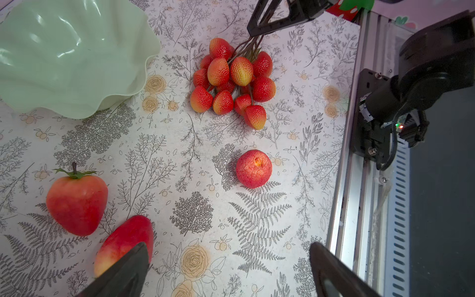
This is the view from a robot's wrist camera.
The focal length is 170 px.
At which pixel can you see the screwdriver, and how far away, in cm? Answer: screwdriver not visible
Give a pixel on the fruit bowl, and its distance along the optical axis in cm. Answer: (64, 51), 28.1 cm
